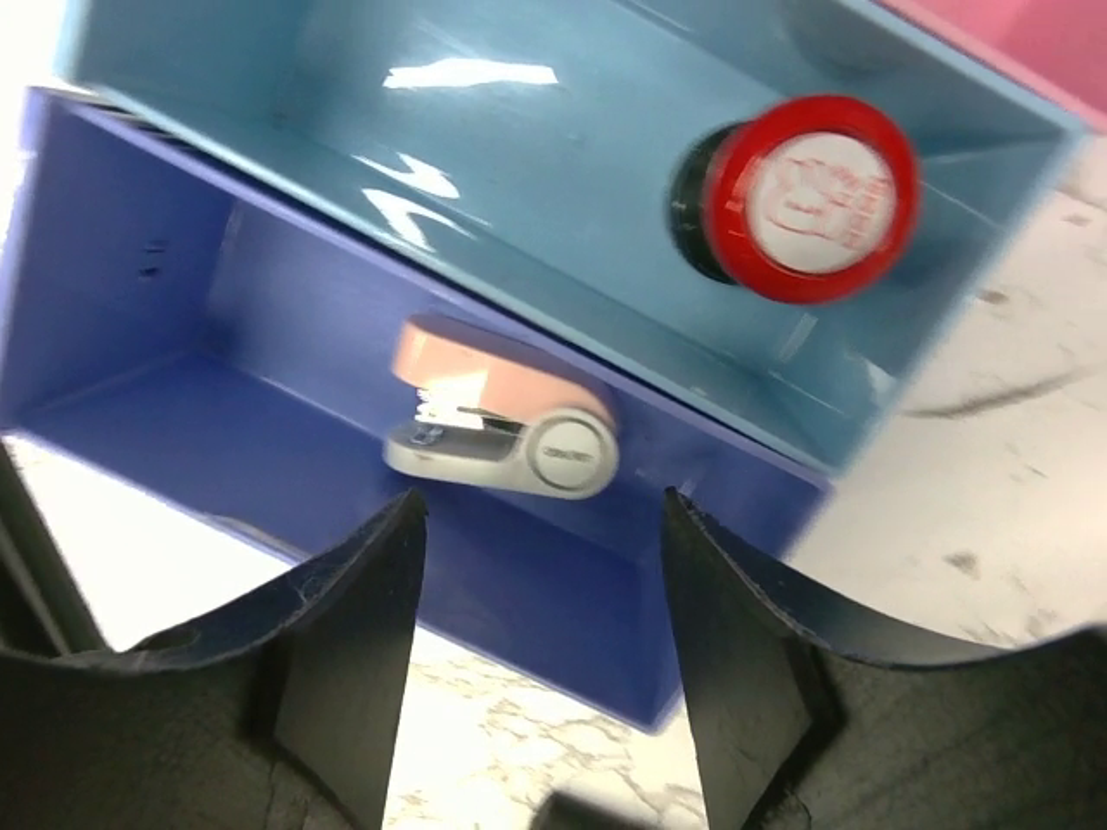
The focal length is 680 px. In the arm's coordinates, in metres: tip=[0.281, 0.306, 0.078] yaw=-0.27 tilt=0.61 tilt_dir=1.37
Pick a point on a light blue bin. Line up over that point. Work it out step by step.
Light blue bin: at (502, 139)
Going straight down, the gripper lands at: (548, 460)
Gap right in the image ≈ -0.014 m
Gap up in the image ≈ 0.085 m
Image right, in the arm's axes = (cos(yaw), sin(yaw)) = (cos(-0.27), sin(-0.27)) = (0.964, -0.267)
Image up, in the arm's axes = (-sin(yaw), cos(yaw)) = (0.267, 0.964)
Move = gap right × image right + gap up × image up = -0.014 × (0.964, -0.267) + 0.085 × (0.267, 0.964) = (0.009, 0.086) m
Target = tip + move = (0.281, 0.306) + (0.009, 0.086) = (0.290, 0.392) m
Length of the move = √(0.009² + 0.086²) = 0.086 m
Lined up before the move (within 0.02 m)? 0.086 ≥ 0.02, so no
